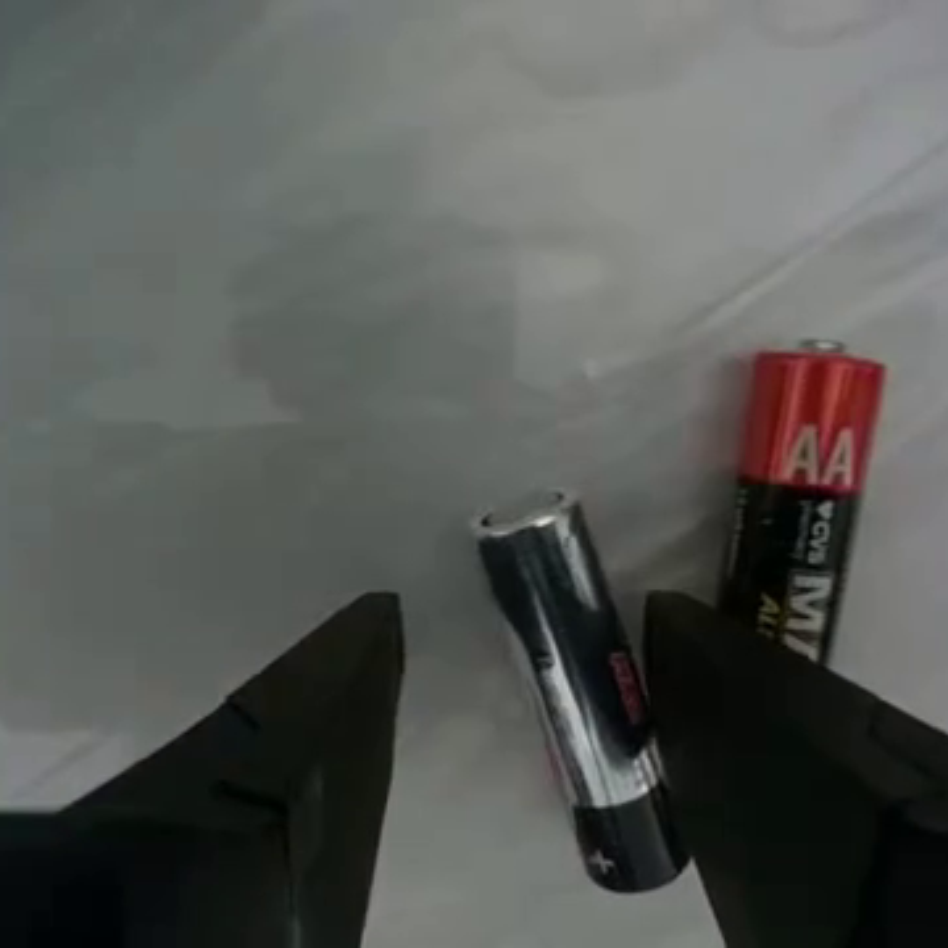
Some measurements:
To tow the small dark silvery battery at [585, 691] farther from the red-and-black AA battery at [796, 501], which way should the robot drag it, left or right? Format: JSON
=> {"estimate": "left"}
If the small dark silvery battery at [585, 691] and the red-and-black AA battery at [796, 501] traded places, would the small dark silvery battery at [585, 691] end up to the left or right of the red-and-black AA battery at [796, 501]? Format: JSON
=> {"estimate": "right"}
